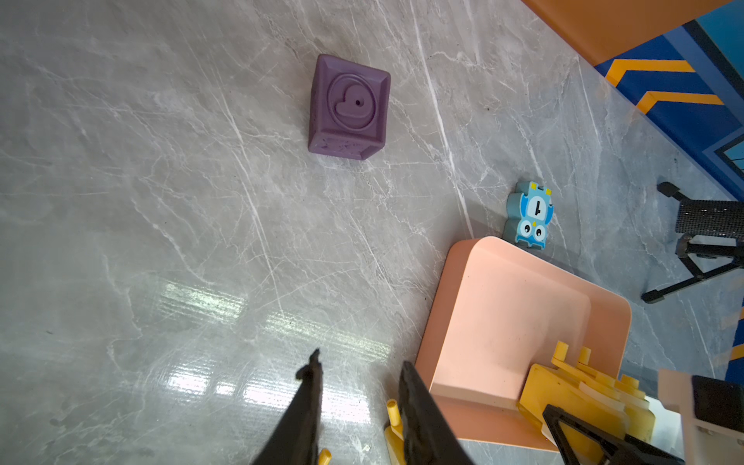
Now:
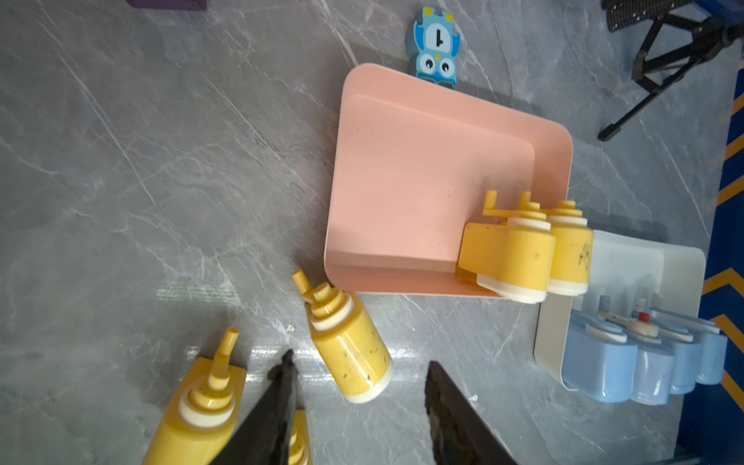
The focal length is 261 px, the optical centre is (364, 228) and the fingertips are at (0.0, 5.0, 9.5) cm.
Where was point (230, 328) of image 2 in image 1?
[321, 446]
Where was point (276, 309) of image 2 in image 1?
[358, 428]
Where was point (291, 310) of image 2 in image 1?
[371, 430]
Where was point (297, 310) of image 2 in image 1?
[375, 431]
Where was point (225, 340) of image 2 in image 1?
[320, 463]
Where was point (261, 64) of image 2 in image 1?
[394, 208]
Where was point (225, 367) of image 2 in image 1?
out of view
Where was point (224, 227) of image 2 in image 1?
[334, 346]
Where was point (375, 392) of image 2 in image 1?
out of view
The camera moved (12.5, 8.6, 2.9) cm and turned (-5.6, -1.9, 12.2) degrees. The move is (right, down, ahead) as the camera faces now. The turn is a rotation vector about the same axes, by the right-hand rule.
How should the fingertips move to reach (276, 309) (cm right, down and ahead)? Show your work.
In image 1: (358, 428)
Lens distortion: small
Corrected for the turn = (358, 428) rotated by (5.6, 1.9, -12.2) degrees = (404, 387)
Disparity in x = 404 - 276 = 128 px
Pixels from centre = 404 - 364 = 40 px
Depth = (focal length × move right - pixels from centre × move ahead) / disparity = (261 × 12.5 - 40 × 2.9) / 128 = (3262.5 - 116) / 128 = 3146.5 / 128 = 24.6 cm
Right of the camera ≈ -8.3 cm
Down from the camera ≈ 7.1 cm
Offset = (right, down, depth) - fingertips = (-8.3, 7.1, 24.6) - (0.0, 5.0, 9.5) = (-8.3, 2.1, 15.1) cm
Is that point where the fingertips would close? no
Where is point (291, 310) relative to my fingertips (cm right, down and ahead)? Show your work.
In image 1: (371, 430)
Lens distortion: small
Corrected for the turn = (371, 430) rotated by (5.6, 1.9, -12.2) degrees = (416, 386)
Disparity in x = 416 - 291 = 125 px
Pixels from centre = 416 - 364 = 52 px
Depth = (focal length × move right - pixels from centre × move ahead) / disparity = (261 × 12.5 - 52 × 2.9) / 125 = (3262.5 - 150.8) / 125 = 3111.7 / 125 = 24.9 cm
Right of the camera ≈ -6.9 cm
Down from the camera ≈ 7.3 cm
Offset = (right, down, depth) - fingertips = (-6.9, 7.3, 24.9) - (0.0, 5.0, 9.5) = (-6.9, 2.3, 15.4) cm
Is that point where the fingertips would close? no
